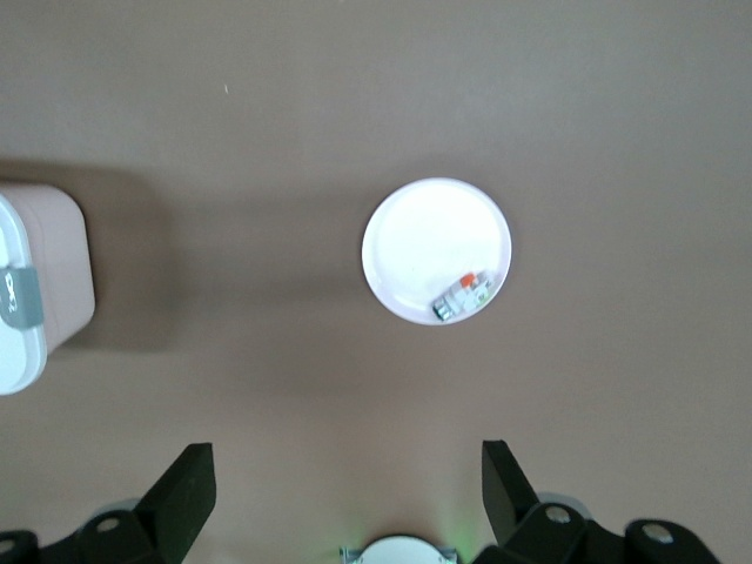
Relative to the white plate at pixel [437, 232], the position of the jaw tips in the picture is lower.
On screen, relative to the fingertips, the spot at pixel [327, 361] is higher.
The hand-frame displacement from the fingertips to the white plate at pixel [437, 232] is 3.5 inches right, 3.0 inches up and 16.5 inches forward.
